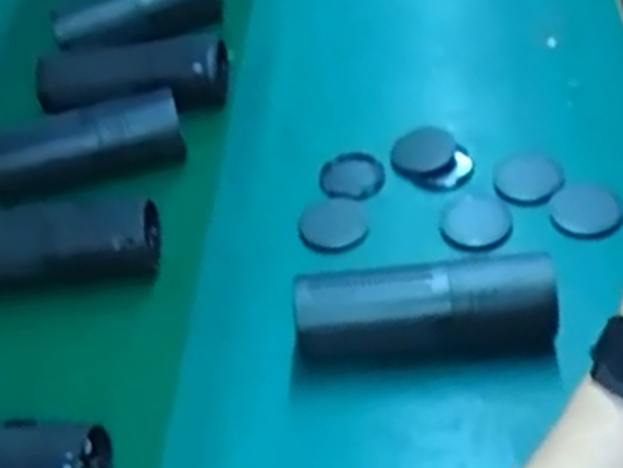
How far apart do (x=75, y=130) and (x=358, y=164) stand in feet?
0.761

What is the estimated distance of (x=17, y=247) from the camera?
0.709 metres

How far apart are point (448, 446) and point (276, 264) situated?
254mm

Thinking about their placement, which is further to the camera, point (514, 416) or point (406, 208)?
point (406, 208)

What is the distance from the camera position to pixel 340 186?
29.66 inches

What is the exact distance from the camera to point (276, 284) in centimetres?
76.0

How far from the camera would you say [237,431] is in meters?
0.707

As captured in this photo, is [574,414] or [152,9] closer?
[574,414]

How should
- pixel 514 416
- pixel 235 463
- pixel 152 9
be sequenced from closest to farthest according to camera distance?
1. pixel 514 416
2. pixel 235 463
3. pixel 152 9

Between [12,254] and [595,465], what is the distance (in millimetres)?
481

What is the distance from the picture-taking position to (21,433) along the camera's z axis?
57.3cm

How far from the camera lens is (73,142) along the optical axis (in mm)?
799

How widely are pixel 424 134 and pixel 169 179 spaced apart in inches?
9.13

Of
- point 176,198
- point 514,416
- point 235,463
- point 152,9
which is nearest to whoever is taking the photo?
point 514,416

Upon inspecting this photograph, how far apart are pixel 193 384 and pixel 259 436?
0.206ft

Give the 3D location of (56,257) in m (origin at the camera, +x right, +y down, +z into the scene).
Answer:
(-0.185, 0.017, 0.717)

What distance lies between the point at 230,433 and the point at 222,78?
1.064 feet

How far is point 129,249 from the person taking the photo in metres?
0.714

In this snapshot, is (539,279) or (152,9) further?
(152,9)

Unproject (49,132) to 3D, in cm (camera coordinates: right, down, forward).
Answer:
(-21.1, -8.2, 79.2)

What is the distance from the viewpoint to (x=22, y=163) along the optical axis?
2.615 ft

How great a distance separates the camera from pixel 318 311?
609 mm

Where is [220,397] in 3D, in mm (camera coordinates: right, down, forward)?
(-67, 120, 719)
